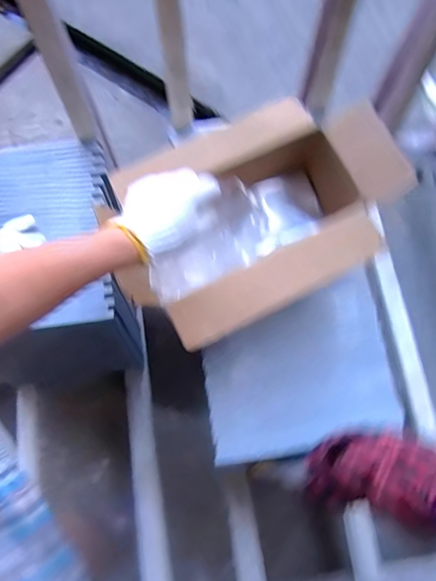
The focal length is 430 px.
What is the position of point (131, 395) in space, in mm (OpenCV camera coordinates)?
(-207, 253, 1027)

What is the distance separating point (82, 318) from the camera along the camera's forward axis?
716 mm

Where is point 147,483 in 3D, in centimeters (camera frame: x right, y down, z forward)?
(-17.8, 48.9, 108.2)

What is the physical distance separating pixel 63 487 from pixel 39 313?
878mm

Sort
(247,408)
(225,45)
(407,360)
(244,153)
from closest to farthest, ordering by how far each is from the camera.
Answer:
(244,153) → (247,408) → (407,360) → (225,45)

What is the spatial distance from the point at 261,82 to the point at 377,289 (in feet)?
3.428

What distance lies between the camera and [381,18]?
5.445 ft

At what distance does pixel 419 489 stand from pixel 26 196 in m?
0.789

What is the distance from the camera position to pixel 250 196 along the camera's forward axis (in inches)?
27.78

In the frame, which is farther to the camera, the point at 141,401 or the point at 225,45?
the point at 225,45

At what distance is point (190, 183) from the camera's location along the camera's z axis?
480 millimetres

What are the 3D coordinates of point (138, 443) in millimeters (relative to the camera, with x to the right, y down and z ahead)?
(-199, 383, 1066)

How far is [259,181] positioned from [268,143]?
0.382 ft

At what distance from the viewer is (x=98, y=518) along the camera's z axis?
1.059 metres

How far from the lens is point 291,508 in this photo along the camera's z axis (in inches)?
41.17

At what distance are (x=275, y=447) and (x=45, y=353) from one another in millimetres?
622

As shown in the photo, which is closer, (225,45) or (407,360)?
(407,360)

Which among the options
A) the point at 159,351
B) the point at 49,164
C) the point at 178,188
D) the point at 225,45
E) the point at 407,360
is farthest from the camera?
the point at 225,45

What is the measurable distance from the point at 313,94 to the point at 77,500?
3.502 ft

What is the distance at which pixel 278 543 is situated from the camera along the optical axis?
3.360 ft

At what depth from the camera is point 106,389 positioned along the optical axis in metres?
1.093

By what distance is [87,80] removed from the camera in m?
1.310

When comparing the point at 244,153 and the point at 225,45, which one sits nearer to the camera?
the point at 244,153
